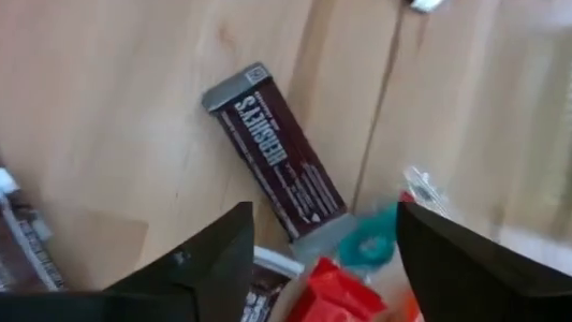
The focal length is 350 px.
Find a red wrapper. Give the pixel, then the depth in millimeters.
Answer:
[325,305], 154 millimeters

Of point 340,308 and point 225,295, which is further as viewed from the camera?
point 340,308

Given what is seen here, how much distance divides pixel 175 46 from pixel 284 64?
4.8 cm

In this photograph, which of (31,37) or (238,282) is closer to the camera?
(238,282)

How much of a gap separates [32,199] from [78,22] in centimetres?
7.3

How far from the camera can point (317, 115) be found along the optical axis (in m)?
0.163

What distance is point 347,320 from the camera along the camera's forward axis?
6.09 inches

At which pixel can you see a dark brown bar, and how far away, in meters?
(277, 165), 0.153 meters

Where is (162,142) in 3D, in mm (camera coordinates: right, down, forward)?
(-52, -8, 151)

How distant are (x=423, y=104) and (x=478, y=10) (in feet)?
0.198

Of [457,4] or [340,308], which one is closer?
[340,308]

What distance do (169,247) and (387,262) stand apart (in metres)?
0.100

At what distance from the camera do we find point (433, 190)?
17.4cm

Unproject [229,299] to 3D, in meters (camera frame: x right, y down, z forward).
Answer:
(-0.013, 0.031, 0.078)

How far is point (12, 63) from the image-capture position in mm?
141

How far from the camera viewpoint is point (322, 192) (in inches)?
6.19

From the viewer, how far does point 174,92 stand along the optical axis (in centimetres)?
15.2

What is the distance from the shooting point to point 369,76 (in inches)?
6.60

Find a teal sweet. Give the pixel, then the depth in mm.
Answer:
[374,237], 163 mm

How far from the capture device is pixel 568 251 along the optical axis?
19.0cm
